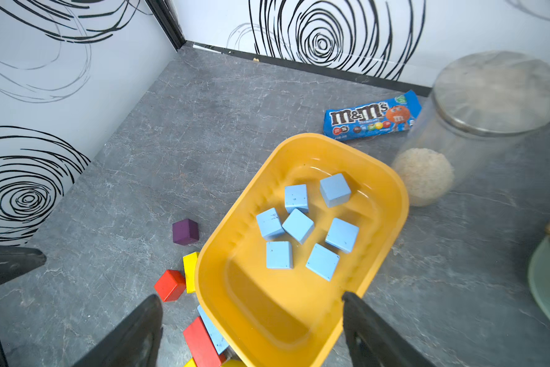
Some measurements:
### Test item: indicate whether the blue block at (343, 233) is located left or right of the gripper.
right

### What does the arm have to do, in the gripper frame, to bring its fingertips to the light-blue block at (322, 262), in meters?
right by 0.083 meters, down by 0.098 meters, forward by 0.119 meters

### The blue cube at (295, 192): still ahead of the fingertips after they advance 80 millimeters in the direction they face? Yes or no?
yes

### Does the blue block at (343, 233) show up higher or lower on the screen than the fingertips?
higher

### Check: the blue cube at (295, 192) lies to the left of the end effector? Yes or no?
no

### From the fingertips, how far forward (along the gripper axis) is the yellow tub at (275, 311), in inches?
~4.3 inches

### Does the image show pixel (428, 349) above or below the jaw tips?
below

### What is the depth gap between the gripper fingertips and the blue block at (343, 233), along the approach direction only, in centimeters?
~13.7 centimeters

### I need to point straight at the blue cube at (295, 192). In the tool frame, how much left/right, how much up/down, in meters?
right by 0.059 meters, down by 0.049 meters

